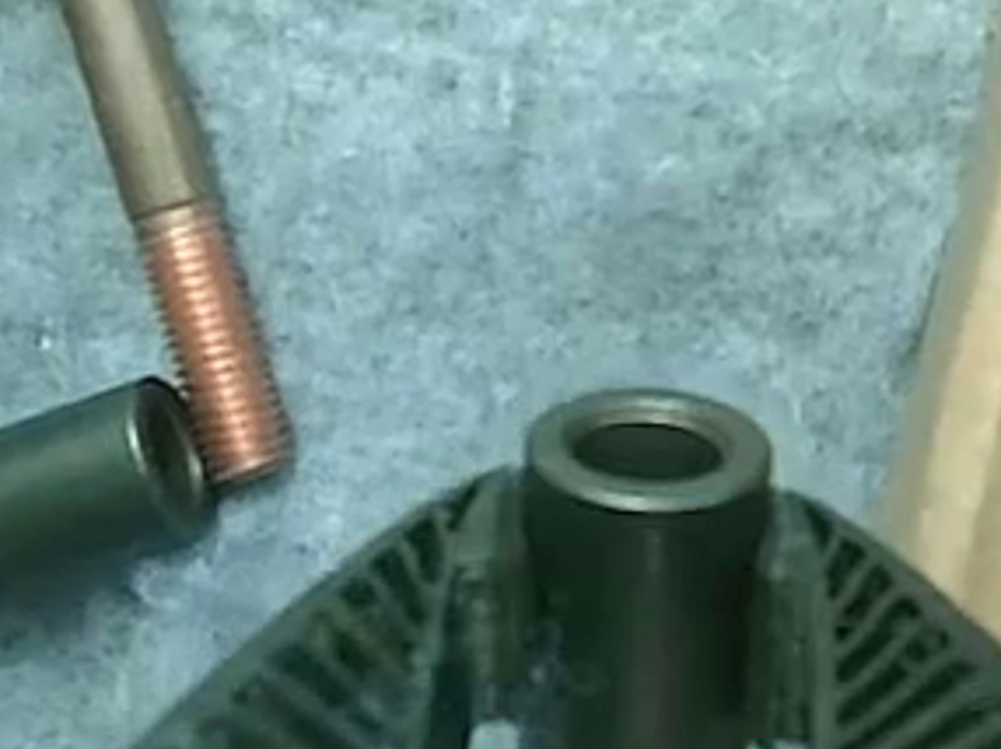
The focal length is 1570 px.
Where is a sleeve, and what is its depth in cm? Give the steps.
Position in the image: (638, 705)
Edge pixels: (532, 634), (755, 653)
Size in pixels = √((755 - 532)² + (653 - 634)²) = 224 px
Actual size ≈ 1.6 cm
Depth = focal length × actual size / size in pixels = 1570 × 1.6 / 224 = 11.2 cm
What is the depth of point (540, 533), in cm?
11.3
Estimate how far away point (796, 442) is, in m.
0.17
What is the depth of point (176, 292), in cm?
16.8
